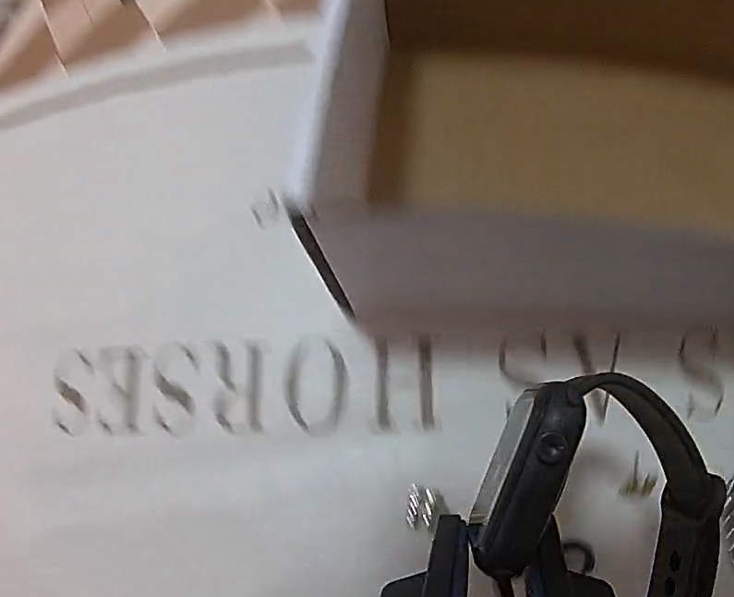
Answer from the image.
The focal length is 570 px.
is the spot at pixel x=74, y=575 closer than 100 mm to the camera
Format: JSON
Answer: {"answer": false}
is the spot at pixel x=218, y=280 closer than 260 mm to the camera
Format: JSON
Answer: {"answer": true}
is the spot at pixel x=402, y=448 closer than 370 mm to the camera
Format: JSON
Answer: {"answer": true}
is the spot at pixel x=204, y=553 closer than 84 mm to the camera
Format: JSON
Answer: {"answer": false}
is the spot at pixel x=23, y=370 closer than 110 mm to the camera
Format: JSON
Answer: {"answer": false}
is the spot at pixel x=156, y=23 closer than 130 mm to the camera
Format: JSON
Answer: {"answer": false}
